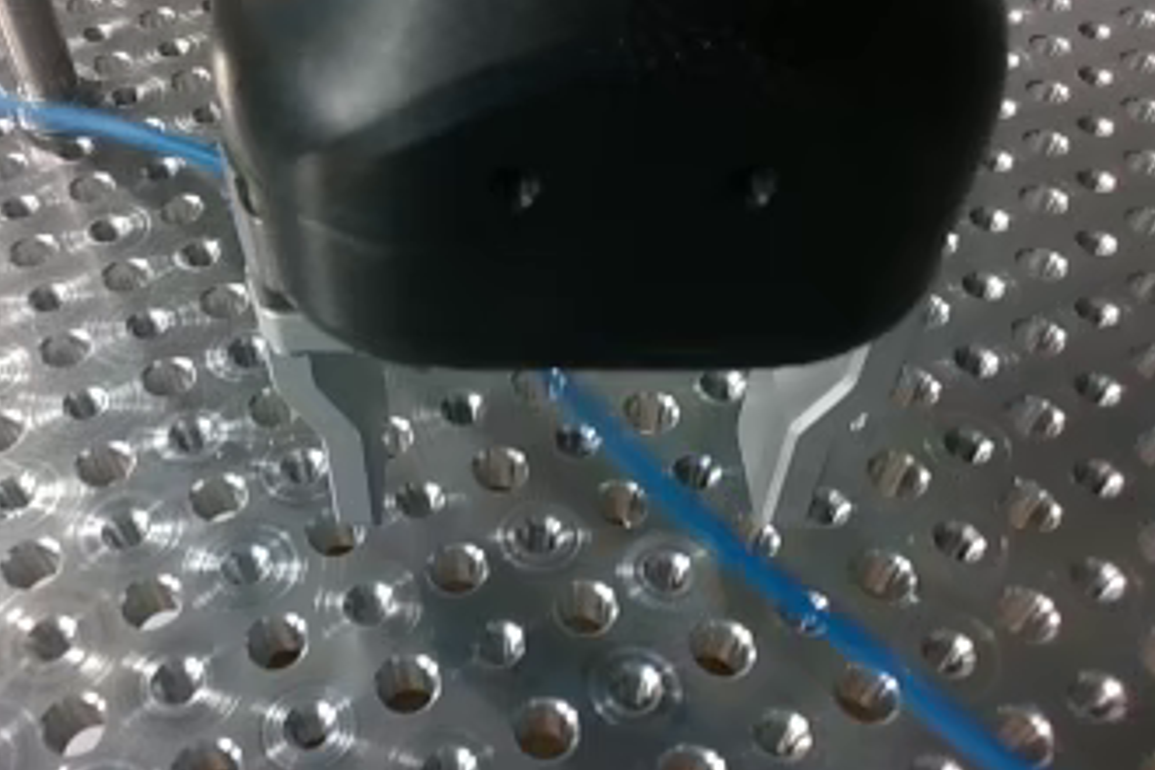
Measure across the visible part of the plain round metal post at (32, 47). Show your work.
Actual span ≈ 1.1 cm
Opposite edges: (12, 55), (65, 36)
Apparent span = √((65 - 12)² + (55 - 36)²) = 56 px
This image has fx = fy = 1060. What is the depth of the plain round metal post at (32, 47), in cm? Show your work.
Depth = focal length × actual span / apparent span = 1060 × 1.1 / 56 = 20.8 cm
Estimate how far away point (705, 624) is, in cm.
15.5
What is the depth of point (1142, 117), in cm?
23.6
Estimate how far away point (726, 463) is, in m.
0.172
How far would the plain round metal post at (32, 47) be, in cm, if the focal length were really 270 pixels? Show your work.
Depth = focal length × actual span / apparent span = 270 × 1.1 / 56 = 5.3 cm
